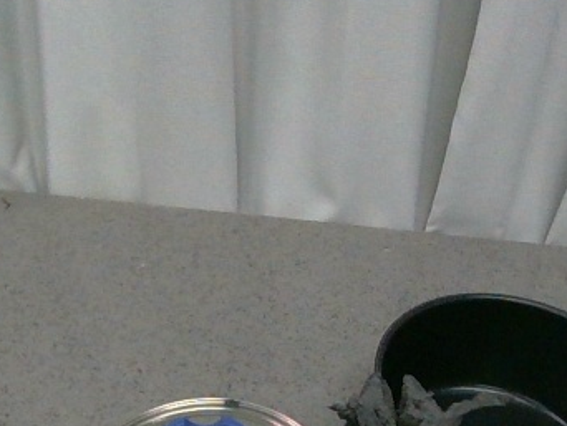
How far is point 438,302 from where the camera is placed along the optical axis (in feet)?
1.418

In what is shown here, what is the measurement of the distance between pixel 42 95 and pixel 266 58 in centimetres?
23.0

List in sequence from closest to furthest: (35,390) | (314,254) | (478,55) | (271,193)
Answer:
(35,390) < (478,55) < (314,254) < (271,193)

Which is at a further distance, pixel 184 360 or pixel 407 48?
pixel 407 48

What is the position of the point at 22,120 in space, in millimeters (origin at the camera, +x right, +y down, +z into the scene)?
(-268, -94, 708)

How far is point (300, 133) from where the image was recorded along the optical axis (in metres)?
0.659

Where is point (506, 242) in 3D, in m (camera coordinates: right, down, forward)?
(0.232, 0.031, 0.677)

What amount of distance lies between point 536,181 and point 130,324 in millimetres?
411

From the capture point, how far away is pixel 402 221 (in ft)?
2.239

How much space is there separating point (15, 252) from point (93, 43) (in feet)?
0.679

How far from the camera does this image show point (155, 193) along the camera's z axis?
707mm

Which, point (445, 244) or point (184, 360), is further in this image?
point (445, 244)

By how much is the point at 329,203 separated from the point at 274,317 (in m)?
0.177

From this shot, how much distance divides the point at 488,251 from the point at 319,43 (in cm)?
26.2

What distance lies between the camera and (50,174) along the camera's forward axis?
720 millimetres

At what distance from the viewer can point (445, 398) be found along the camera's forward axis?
461 millimetres

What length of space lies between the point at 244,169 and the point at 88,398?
304 millimetres

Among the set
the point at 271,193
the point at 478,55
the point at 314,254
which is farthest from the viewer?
the point at 271,193

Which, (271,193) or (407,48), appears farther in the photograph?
(271,193)

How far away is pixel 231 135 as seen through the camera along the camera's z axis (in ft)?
2.182

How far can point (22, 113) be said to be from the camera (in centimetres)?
70.3

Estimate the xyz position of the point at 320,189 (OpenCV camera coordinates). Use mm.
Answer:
(39, -23, 685)

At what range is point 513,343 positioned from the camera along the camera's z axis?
448mm
